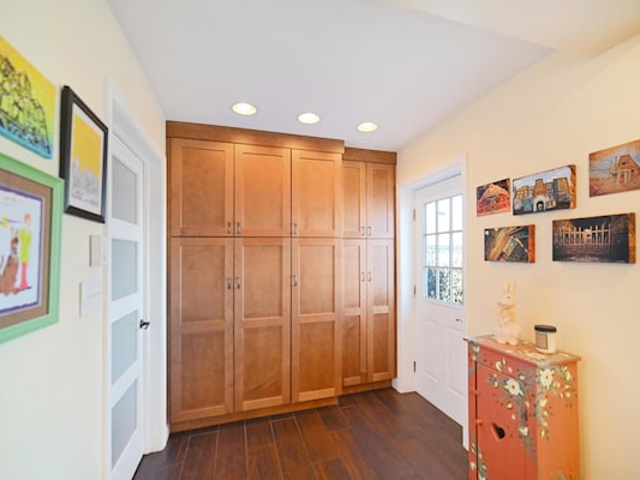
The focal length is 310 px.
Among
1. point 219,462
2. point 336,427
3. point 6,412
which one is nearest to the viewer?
point 6,412

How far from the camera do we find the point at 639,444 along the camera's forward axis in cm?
118

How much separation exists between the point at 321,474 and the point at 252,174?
7.23 feet

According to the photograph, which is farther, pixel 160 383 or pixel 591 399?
pixel 160 383

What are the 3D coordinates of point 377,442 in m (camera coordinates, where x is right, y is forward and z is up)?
(0.42, 2.21, -1.48)

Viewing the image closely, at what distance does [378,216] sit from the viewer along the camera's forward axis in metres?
3.05

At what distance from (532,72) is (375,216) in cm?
166

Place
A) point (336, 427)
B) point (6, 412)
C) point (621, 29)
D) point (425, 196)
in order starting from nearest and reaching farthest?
point (6, 412), point (621, 29), point (336, 427), point (425, 196)

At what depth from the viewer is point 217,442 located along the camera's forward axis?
2277 millimetres

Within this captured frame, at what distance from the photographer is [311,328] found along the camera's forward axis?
2.71 meters

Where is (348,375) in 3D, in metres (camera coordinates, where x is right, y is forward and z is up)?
(0.28, 2.91, -1.29)

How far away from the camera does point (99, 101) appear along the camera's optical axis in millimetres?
1223

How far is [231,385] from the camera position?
2.50m

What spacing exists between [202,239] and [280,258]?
640mm

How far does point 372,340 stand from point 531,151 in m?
2.08

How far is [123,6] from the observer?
51.3 inches

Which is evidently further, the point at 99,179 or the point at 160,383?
the point at 160,383

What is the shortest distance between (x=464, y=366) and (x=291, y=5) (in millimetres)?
2604

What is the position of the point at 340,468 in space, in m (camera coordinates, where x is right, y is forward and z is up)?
(0.13, 1.95, -1.47)

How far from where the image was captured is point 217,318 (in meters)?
2.49

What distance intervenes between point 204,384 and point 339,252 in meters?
1.53

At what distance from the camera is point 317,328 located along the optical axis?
8.95 feet

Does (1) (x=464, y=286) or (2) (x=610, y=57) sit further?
(1) (x=464, y=286)
